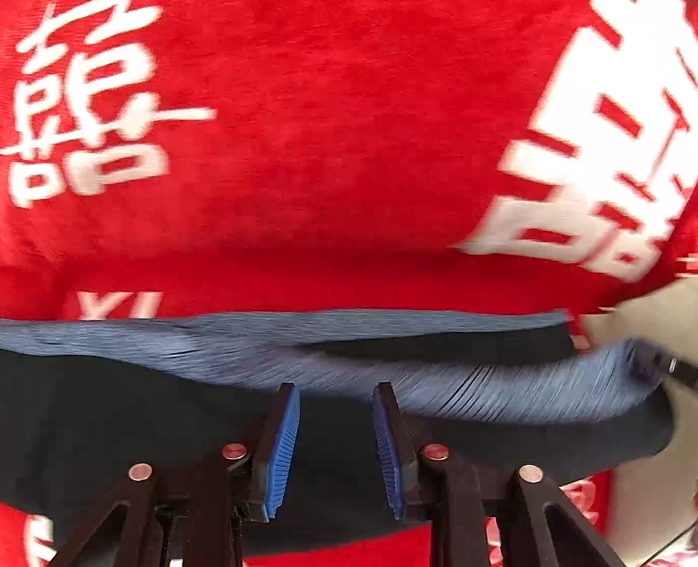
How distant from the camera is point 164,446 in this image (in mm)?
184

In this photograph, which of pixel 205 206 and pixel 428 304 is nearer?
pixel 205 206

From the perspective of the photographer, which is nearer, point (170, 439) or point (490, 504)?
point (490, 504)

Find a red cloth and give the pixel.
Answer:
(333,139)

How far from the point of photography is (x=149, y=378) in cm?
20.9

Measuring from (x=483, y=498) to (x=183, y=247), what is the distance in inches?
9.03

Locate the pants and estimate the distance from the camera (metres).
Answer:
(77, 421), 0.173 metres

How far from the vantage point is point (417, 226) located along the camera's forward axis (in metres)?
0.207

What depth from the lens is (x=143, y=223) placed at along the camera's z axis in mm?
180

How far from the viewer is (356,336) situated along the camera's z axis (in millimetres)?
253

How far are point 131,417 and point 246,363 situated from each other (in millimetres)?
110

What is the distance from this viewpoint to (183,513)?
5.9cm

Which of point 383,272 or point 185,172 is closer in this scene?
point 185,172

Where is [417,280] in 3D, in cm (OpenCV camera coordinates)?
(5.9, -0.3, 26.7)

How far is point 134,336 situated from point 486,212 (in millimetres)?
291

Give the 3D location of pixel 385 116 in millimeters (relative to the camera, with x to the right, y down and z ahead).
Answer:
(19, -84, 141)

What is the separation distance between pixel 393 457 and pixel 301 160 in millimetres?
145

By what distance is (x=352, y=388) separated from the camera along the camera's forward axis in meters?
0.232

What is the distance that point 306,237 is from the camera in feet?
0.694
